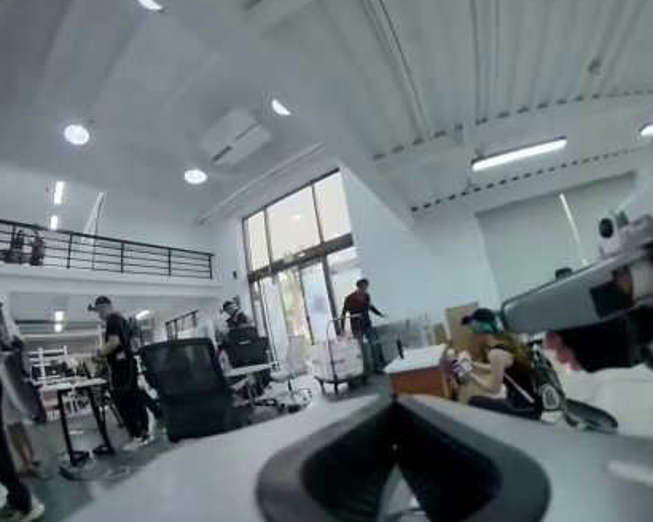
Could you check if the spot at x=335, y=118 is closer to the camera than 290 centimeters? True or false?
true

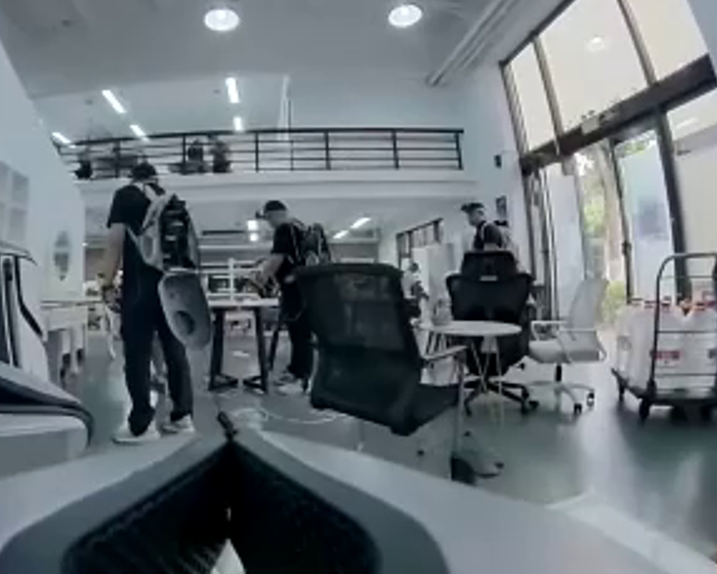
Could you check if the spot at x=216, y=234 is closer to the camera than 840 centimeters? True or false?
true

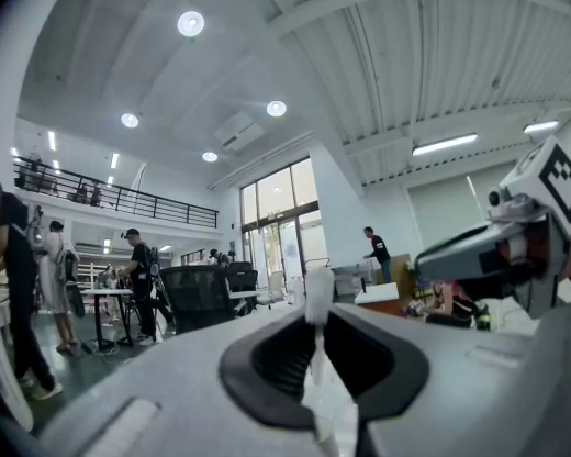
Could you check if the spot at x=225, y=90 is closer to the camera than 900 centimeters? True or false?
true

